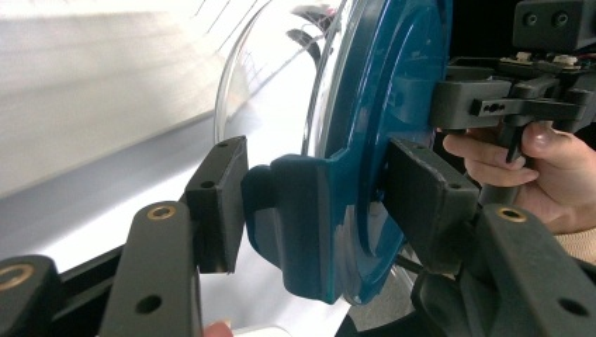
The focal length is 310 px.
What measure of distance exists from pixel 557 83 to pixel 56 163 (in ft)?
1.100

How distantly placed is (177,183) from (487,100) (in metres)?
0.264

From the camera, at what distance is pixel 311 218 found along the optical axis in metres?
0.093

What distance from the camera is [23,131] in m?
0.222

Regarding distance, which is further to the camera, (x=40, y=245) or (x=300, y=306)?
(x=300, y=306)

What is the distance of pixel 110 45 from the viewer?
28.9 cm

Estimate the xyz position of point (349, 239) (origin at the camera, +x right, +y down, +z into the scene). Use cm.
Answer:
(1.8, 2.5, 10.7)

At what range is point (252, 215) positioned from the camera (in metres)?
0.108

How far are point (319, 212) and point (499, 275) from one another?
0.152 ft

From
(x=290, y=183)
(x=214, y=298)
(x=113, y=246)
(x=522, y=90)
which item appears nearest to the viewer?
(x=290, y=183)

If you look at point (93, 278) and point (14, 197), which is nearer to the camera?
point (93, 278)

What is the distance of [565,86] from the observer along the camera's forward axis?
17.0 cm

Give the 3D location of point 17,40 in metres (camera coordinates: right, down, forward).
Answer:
(-0.223, -0.103, 0.242)

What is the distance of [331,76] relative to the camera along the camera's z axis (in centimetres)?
9.4

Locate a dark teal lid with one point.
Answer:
(392, 90)

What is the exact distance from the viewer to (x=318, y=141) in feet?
0.315

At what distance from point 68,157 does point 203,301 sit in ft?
0.534

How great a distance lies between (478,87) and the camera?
0.508ft
